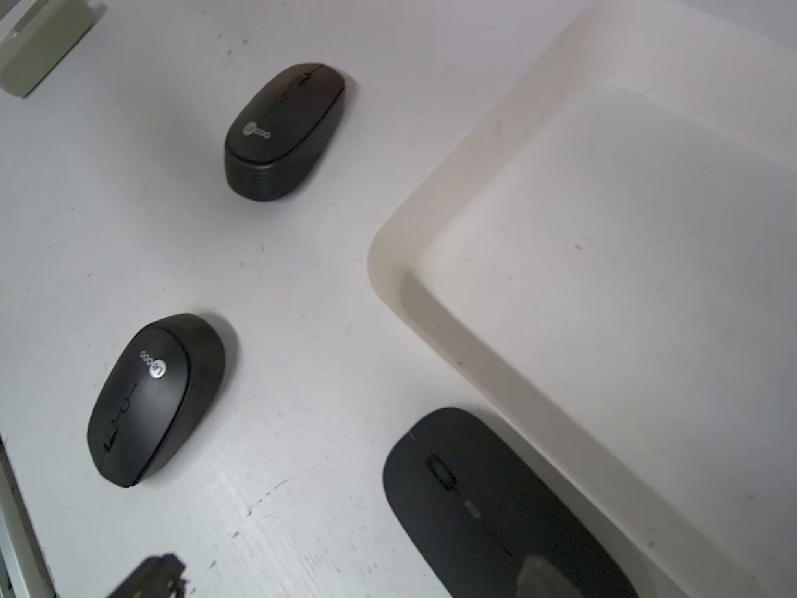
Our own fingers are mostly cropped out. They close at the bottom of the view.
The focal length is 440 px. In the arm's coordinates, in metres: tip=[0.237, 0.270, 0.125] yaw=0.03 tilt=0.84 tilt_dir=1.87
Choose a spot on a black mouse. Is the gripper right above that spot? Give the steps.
Black mouse: pixel (161, 387)
Where the gripper would land: (404, 539)
Error right in the picture: about -0.127 m
Error up in the picture: about 0.067 m
Picture right, in the arm's axes = (cos(yaw), sin(yaw)) = (cos(0.03), sin(0.03)) = (1.000, 0.030)
Picture up, in the arm's axes = (-sin(yaw), cos(yaw)) = (-0.030, 1.000)
Move = error right * picture right + error up * picture up = -0.127 * (1.000, 0.030) + 0.067 * (-0.030, 1.000) = (-0.129, 0.063) m
New position = tip + move = (0.237, 0.270) + (-0.129, 0.063) = (0.108, 0.333) m
Distance to move = sqrt((-0.129)^2 + 0.063^2) = 0.144 m
Lined up (within 0.02 m)? 0.144 >= 0.02, so no
